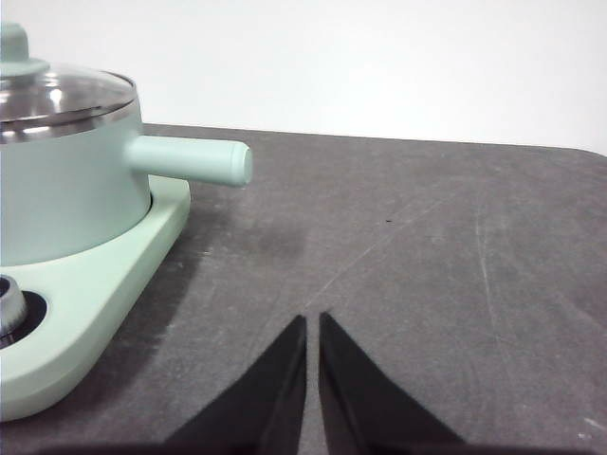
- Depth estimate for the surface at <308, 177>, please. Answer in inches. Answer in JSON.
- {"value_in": 22.0}
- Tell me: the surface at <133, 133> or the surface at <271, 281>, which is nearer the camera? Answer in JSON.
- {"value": "surface at <133, 133>"}
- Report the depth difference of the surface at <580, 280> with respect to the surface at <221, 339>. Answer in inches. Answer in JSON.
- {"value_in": 3.4}
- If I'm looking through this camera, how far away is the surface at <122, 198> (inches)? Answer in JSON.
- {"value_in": 11.9}
